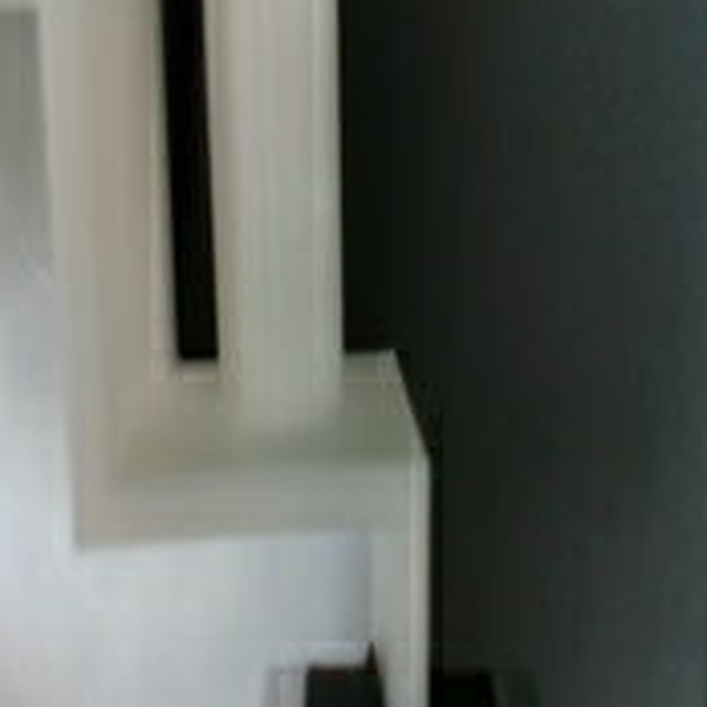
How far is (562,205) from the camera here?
0.307ft

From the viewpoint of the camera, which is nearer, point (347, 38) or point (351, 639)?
point (347, 38)

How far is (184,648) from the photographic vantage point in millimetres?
110

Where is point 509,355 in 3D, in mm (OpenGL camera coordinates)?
(23, 0, -96)

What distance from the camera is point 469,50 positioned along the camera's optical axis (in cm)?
9.0

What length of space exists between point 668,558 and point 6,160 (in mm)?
109

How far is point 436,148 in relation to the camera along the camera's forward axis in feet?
0.300

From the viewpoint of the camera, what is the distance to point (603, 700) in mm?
104

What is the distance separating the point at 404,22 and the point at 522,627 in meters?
0.055

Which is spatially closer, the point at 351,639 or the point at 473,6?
the point at 473,6

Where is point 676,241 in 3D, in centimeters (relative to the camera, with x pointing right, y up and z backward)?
(4.8, 0.9, -9.5)

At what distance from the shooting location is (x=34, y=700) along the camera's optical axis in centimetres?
11.0

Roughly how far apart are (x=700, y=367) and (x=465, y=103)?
1.70 inches

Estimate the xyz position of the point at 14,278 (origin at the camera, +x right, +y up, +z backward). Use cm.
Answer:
(-5.4, 0.7, -10.2)

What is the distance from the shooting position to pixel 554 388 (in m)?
0.097

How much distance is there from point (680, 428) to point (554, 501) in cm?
2.0

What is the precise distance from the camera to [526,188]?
9.3cm

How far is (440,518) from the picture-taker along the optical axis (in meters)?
0.098

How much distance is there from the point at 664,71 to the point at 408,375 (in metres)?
0.044
